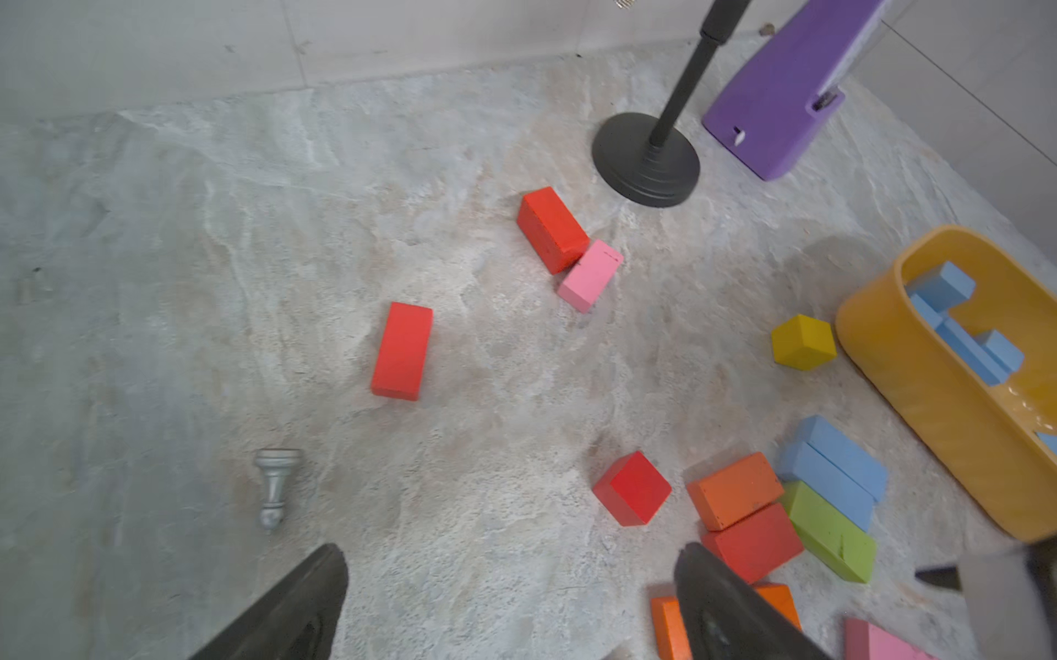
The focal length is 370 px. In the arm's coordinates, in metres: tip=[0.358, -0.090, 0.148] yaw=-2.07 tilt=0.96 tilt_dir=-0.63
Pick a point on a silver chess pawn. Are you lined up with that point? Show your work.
Silver chess pawn: at (274, 485)
Where the gripper would land if it went straight down: (473, 551)
Gap right in the image ≈ -0.108 m
Gap up in the image ≈ 0.030 m
Image right, in the arm's axes = (cos(yaw), sin(yaw)) = (cos(-2.07), sin(-2.07)) = (-0.479, -0.878)
Image up, in the arm's axes = (-sin(yaw), cos(yaw)) = (0.878, -0.479)
Move = gap right × image right + gap up × image up = -0.108 × (-0.479, -0.878) + 0.030 × (0.878, -0.479) = (0.078, 0.080) m
Goal = tip + move = (0.358, -0.090) + (0.078, 0.080) = (0.436, -0.010) m
Length of the move = √(0.078² + 0.080²) = 0.112 m
Lined up (within 0.02 m)? 0.112 ≥ 0.02, so no
